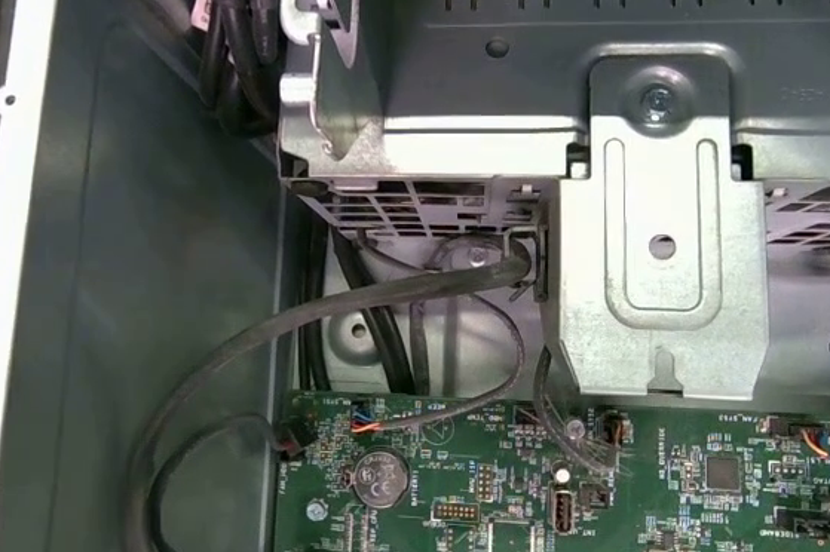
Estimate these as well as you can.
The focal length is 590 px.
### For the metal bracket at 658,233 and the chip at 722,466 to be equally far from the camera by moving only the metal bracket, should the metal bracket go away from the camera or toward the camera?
away from the camera

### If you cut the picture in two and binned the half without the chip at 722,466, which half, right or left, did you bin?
left

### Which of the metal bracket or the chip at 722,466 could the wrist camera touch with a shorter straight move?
the metal bracket

